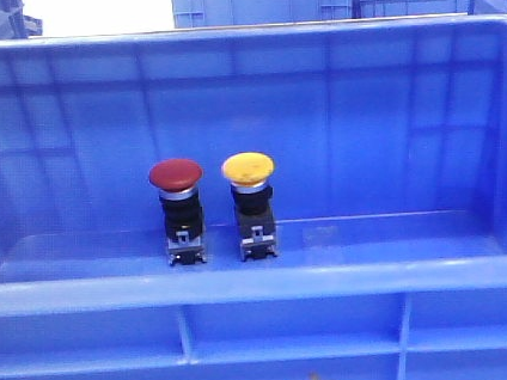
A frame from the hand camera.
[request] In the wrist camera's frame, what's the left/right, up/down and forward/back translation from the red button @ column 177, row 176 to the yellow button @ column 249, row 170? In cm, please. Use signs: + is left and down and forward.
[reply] [-5.3, -0.4, -0.1]
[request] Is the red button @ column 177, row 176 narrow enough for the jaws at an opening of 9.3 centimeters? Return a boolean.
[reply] true
